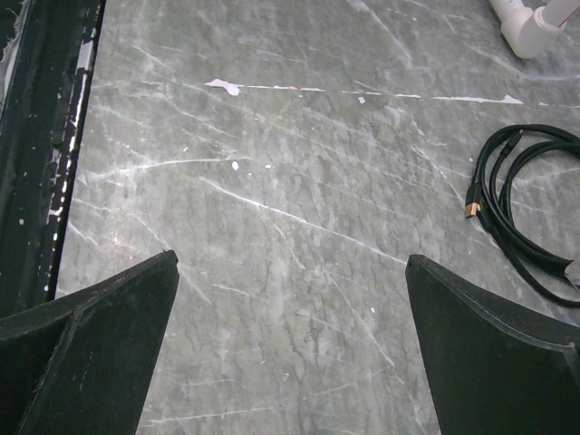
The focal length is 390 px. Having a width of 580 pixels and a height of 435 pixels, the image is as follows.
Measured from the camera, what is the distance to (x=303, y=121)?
1.226ft

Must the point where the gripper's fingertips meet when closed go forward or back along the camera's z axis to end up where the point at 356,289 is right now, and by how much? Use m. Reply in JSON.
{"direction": "forward", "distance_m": 0.180}

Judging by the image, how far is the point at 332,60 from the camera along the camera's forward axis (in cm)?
39.9

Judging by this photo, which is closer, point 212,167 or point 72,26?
point 212,167

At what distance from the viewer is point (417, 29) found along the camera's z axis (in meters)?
0.422

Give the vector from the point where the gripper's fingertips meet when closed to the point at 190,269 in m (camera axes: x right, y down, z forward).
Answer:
(-0.080, 0.024, 0.173)

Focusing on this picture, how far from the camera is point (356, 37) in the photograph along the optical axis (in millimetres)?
411

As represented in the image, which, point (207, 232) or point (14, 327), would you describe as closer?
point (14, 327)

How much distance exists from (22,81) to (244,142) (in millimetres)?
205

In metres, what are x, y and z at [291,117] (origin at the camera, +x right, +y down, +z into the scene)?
(0.002, -0.095, 0.374)

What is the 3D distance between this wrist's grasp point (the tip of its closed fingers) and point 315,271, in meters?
0.185

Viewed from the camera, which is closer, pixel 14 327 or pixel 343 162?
pixel 14 327

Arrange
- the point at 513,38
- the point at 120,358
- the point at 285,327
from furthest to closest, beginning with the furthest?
the point at 513,38 > the point at 285,327 > the point at 120,358

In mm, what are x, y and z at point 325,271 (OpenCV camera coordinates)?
(30, 45, 332)

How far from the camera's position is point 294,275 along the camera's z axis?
329 millimetres

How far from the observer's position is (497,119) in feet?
1.299

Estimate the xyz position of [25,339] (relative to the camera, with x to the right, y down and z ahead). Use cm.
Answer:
(-4.9, 2.2, 7.4)

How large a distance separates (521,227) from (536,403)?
1.138 ft

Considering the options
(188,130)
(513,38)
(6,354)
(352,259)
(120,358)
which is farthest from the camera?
(513,38)

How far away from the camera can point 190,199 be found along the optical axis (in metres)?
0.340

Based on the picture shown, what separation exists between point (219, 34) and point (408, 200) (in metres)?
0.248

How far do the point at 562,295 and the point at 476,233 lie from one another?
0.094 meters

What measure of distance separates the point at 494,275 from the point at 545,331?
0.303 meters

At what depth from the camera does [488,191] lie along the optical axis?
365 mm

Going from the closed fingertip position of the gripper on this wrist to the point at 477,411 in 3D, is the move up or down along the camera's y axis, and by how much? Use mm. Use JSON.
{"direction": "down", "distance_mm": 26}

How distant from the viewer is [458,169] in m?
0.374

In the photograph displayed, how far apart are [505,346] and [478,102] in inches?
15.32
